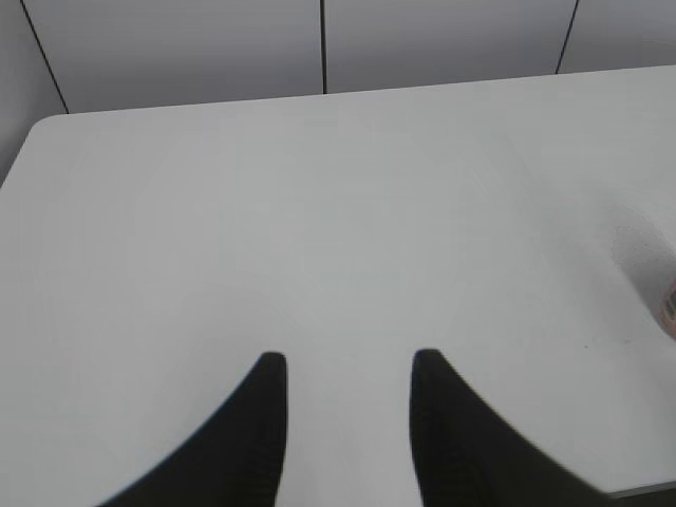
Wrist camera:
### Does pixel (x=391, y=158) appear closer to the camera than pixel (x=391, y=263) in this picture? Yes or no?
no

### I want the one farther from the camera, pixel (x=364, y=445) or pixel (x=135, y=327).
pixel (x=135, y=327)

### Range to pixel (x=556, y=329)? (in meters)
about 0.43 meters

### Which one's nearer, pixel (x=132, y=383) or pixel (x=198, y=18)?
pixel (x=132, y=383)

